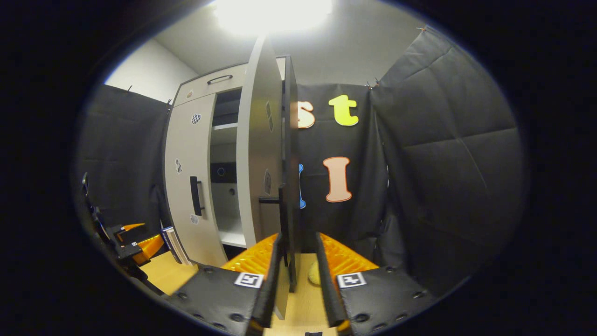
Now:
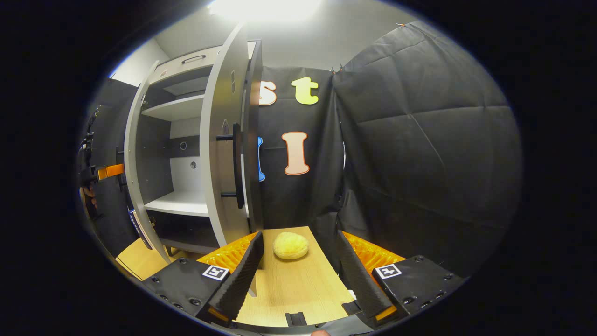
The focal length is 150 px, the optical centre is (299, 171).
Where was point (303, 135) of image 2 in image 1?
[345, 160]
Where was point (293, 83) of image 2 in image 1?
[330, 102]
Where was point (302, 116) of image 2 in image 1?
[343, 139]
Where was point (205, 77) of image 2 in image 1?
[236, 101]
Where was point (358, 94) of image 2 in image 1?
[400, 113]
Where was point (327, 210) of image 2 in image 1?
[366, 236]
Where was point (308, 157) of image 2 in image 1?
[350, 183]
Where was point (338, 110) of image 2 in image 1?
[380, 131]
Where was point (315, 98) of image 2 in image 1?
[355, 118]
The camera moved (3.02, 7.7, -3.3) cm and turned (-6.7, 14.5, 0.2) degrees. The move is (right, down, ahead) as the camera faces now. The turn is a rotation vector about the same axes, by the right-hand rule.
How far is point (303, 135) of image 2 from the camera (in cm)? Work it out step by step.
In image 1: (345, 160)
Lens distortion: small
Without the rotation = (345, 160) rotated by (6.7, -14.5, -0.2) degrees = (306, 143)
Disparity in y = 143 − 135 = 8 px, too small to triangulate
Depth by eye ≈ 99.7 cm
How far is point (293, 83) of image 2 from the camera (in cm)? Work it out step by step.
In image 1: (330, 102)
Lens distortion: too large to triangulate
Depth by eye ≈ 95.8 cm
